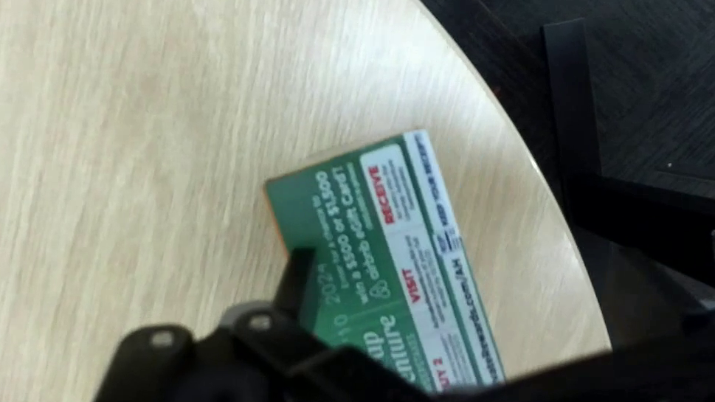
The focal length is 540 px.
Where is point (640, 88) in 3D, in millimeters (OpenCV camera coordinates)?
(523, -208, 1002)

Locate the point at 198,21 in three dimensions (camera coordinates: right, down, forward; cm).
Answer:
(-7.8, -8.8, 26.6)

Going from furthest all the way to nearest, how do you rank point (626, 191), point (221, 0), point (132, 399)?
point (626, 191) → point (221, 0) → point (132, 399)

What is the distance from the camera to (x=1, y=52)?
0.881ft

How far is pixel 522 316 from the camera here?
0.284 metres

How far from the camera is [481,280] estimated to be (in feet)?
0.924

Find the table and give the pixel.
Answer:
(103,124)

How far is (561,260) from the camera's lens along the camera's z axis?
11.03 inches

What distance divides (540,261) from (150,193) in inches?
8.03

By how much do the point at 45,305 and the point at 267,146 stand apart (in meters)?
0.146

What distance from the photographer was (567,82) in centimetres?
93.5

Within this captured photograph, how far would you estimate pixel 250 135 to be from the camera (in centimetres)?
27.4

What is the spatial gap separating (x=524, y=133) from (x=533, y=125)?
0.020m

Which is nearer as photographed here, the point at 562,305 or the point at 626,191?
the point at 562,305

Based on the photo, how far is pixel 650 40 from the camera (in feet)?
3.243

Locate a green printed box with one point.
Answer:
(389, 235)

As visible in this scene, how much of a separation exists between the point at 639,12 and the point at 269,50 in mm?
938

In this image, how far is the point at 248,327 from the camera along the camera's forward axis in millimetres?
112

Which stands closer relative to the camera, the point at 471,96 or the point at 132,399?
the point at 132,399
